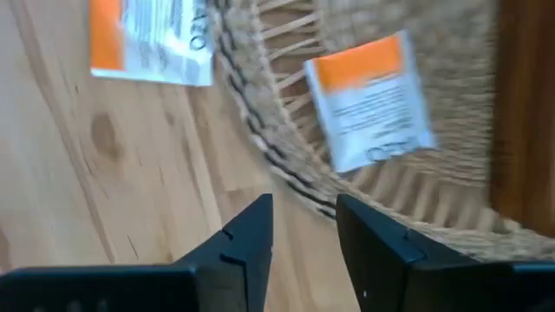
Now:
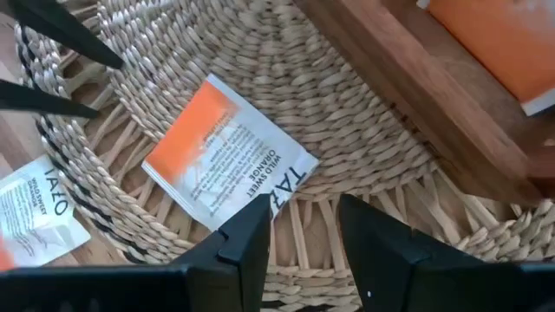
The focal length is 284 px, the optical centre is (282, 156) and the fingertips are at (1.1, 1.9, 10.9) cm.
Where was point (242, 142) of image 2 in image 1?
[394, 98]
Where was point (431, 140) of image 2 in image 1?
[513, 168]
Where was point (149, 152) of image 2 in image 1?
[317, 54]
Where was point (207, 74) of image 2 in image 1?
[401, 28]
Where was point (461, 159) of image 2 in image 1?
[527, 186]
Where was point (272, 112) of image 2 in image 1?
[425, 91]
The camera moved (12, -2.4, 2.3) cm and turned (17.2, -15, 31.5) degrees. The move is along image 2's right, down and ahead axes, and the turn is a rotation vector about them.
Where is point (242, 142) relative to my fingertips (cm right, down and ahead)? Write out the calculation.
In image 1: (394, 98)
Lens distortion: small
With the camera's turn undone = (394, 98) rotated by (-17.2, 15, -31.5) degrees = (450, 103)
Parallax in x = 450 - 242 = 208 px
Pixels from centre = 450 - 282 = 168 px
Depth = (focal length * move right - pixels from centre * move ahead) / parallax = (284 * 12 - 168 * 2.3) / 208 = (3408 - 386.4) / 208 = 3021.6 / 208 = 14.5 cm
Right of the camera = (x - centre x) * depth / focal length = (242 - 282) * 14.5 / 284 = -2.0 cm
Down from the camera = (y - centre y) * depth / focal length = (142 - 156) * 14.5 / 284 = -0.7 cm
From the fingertips = (right, down, depth) - fingertips = (-2.0, -0.7, 14.5) - (1.1, 1.9, 10.9) = (-3.1, -2.6, 3.6) cm
Between the fingers? no
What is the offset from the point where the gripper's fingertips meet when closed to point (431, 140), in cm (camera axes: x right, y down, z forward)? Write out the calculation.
In image 1: (513, 168)
Lens distortion: small
With the camera's turn undone = (513, 168) rotated by (-17.2, 15, -31.5) degrees = (651, 82)
Parallax in x = 651 - 431 = 220 px
Pixels from centre = 651 - 282 = 369 px
Depth = (focal length * move right - pixels from centre * move ahead) / parallax = (284 * 12 - 369 * 2.3) / 220 = (3408 - 848.7) / 220 = 2559.3 / 220 = 11.6 cm
Right of the camera = (x - centre x) * depth / focal length = (431 - 282) * 11.6 / 284 = 6.1 cm
Down from the camera = (y - centre y) * depth / focal length = (140 - 156) * 11.6 / 284 = -0.7 cm
From the fingertips = (right, down, depth) - fingertips = (6.1, -0.7, 11.6) - (1.1, 1.9, 10.9) = (5.0, -2.6, 0.7) cm
Between the fingers? no
